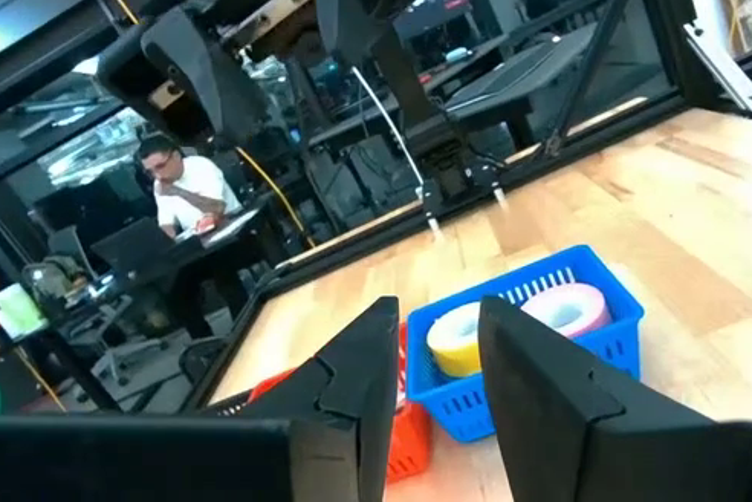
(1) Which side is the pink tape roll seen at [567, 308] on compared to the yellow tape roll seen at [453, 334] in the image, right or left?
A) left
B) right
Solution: B) right
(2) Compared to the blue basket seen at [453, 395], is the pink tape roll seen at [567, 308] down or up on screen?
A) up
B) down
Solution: A) up
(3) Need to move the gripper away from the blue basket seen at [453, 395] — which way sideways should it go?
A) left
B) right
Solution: A) left
